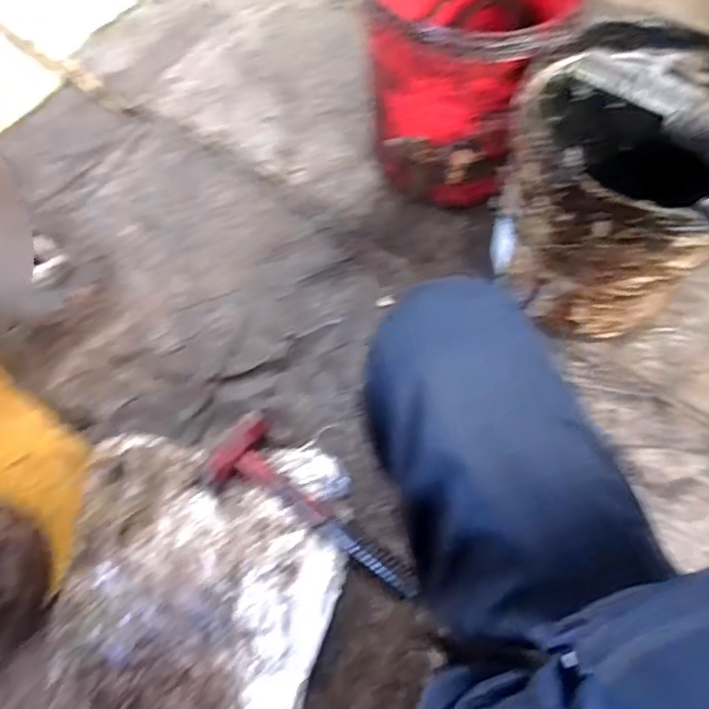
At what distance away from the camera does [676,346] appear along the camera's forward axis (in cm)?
86.8

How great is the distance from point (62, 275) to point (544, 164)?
67.0 cm

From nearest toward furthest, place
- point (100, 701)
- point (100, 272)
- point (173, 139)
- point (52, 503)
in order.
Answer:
point (100, 701) < point (52, 503) < point (100, 272) < point (173, 139)

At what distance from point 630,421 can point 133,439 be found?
2.229 feet

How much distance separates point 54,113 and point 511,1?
0.80m

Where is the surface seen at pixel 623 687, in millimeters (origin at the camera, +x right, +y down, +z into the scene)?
(99, 122, 222)

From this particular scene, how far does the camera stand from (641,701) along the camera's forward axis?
0.22m

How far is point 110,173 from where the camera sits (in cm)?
103.8

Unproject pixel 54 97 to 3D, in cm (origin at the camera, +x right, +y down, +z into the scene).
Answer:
(-53.4, -46.1, 108.4)

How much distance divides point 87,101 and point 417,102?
2.095ft

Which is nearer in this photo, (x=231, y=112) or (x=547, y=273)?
(x=547, y=273)

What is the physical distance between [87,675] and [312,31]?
110.0 centimetres

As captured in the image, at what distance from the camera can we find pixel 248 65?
1128 millimetres

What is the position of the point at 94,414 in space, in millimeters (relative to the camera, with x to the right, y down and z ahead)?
(-370, 85, 890)

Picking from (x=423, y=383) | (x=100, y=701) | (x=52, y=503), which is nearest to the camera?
(x=423, y=383)

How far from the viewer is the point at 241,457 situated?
830 mm

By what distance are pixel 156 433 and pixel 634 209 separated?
0.66 m

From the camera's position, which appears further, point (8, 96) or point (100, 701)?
point (8, 96)

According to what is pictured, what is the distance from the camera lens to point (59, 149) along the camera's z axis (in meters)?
1.05

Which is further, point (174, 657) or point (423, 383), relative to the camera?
point (174, 657)

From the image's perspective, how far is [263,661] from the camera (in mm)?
724

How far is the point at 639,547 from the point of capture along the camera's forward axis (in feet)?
1.25

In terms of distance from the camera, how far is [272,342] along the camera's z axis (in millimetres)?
901
